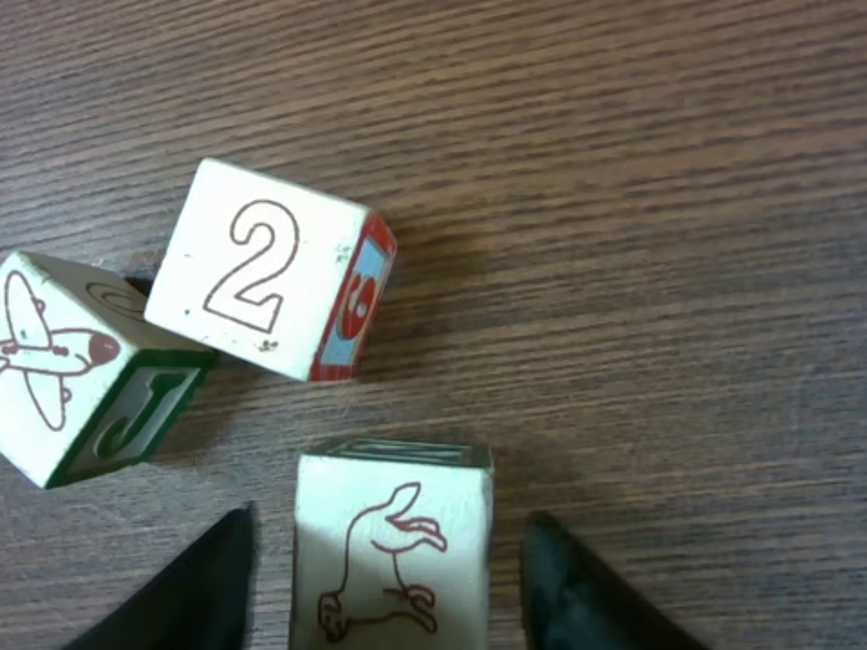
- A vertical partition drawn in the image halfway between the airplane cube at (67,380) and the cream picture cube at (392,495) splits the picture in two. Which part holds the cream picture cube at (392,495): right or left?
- right
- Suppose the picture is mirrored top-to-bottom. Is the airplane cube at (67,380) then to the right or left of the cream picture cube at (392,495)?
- left
